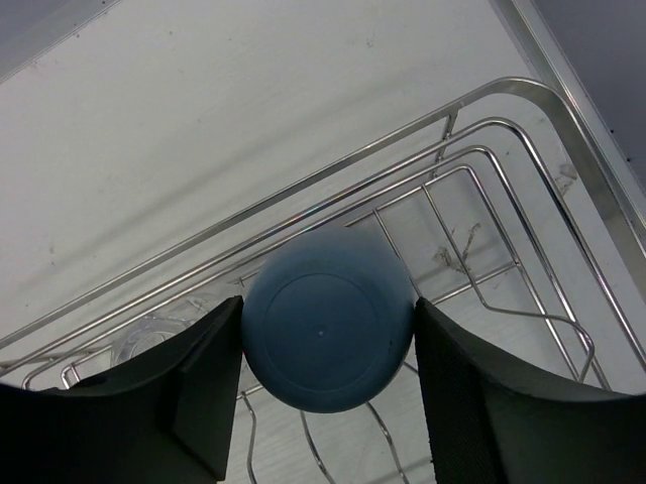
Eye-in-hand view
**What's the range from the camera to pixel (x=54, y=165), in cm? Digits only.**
26.8

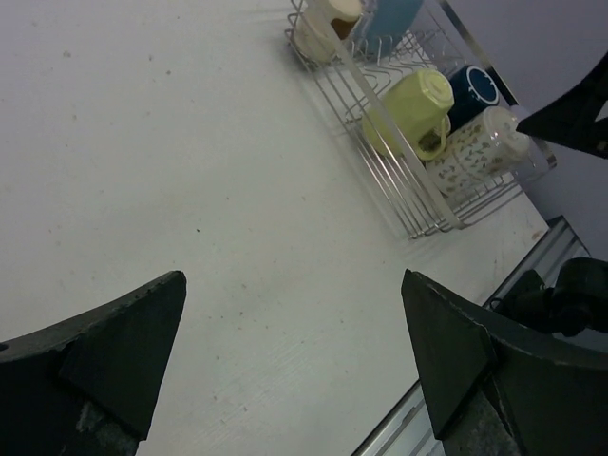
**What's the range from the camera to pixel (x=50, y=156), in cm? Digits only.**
36.3

